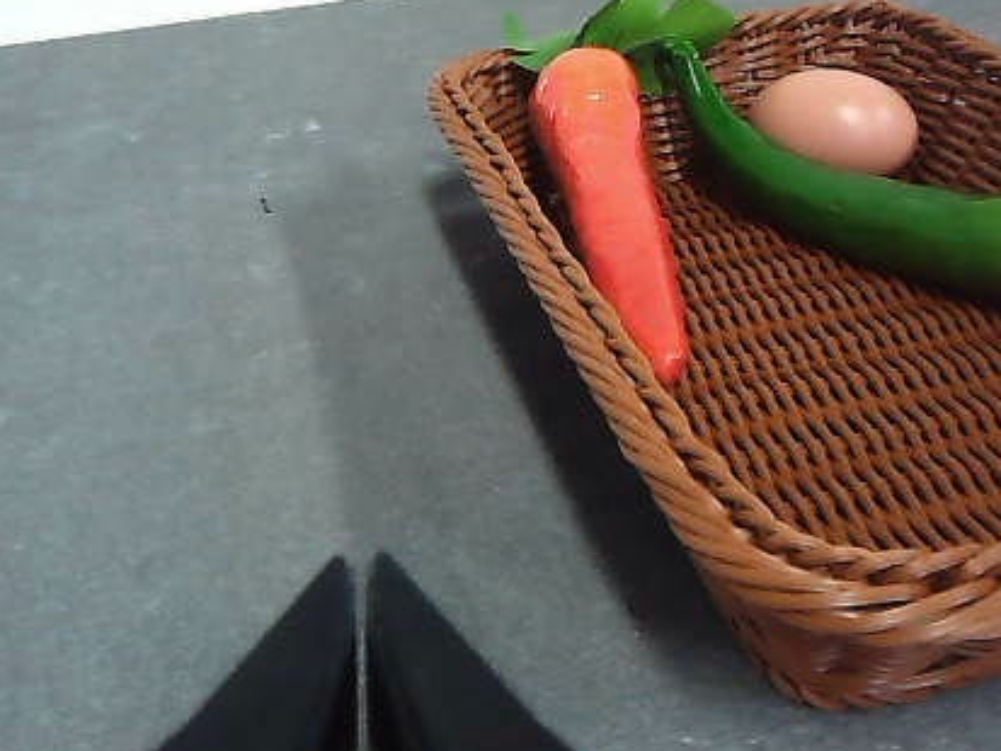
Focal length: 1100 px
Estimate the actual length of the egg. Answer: approx. 5.5 cm
